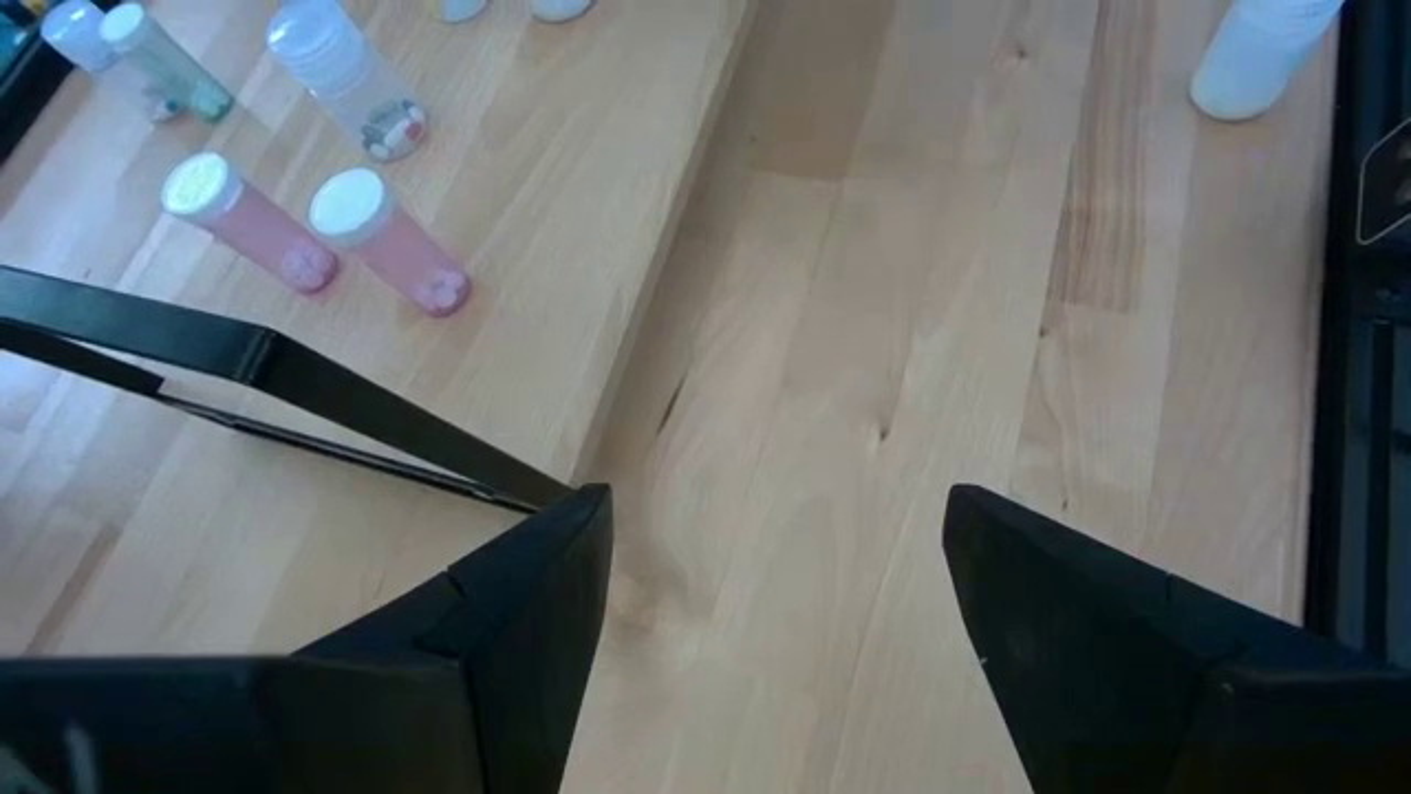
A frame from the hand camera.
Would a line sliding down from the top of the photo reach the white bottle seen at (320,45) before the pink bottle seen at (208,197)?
Yes.
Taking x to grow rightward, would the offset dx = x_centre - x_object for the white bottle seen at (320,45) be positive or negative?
Positive.
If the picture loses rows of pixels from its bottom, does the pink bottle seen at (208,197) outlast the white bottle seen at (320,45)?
No.
